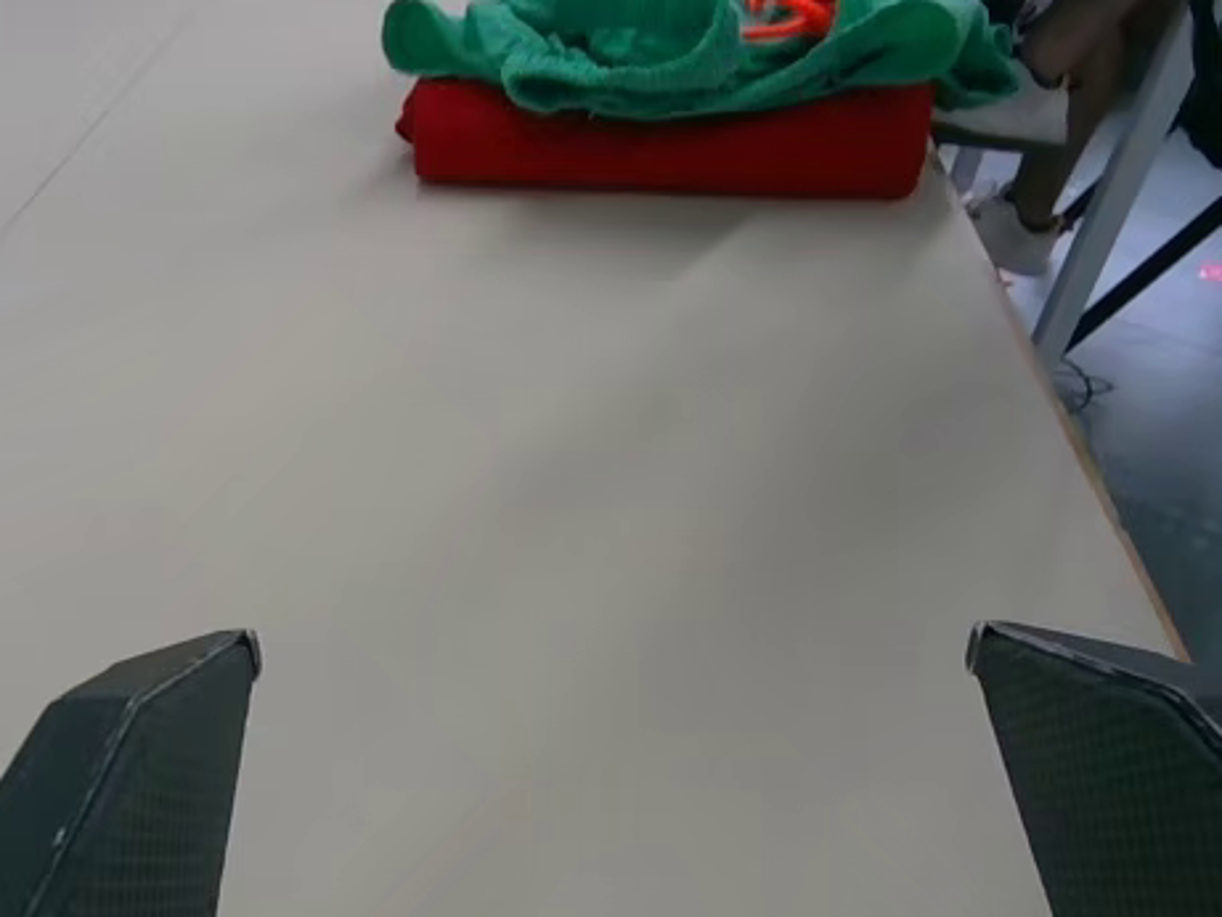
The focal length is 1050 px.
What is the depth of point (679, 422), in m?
0.327
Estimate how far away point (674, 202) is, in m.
0.439
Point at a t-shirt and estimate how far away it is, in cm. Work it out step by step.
Position in the image: (658, 147)
Edge pixels: (401, 137), (926, 143)
Apparent size = sqrt((926 - 401)^2 + (143 - 137)^2) = 525 px
Actual size: about 21.8 cm
Distance from the camera = focal length * actual size / apparent size = 1050 * 21.8 / 525 = 43.6 cm
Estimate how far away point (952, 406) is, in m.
0.341
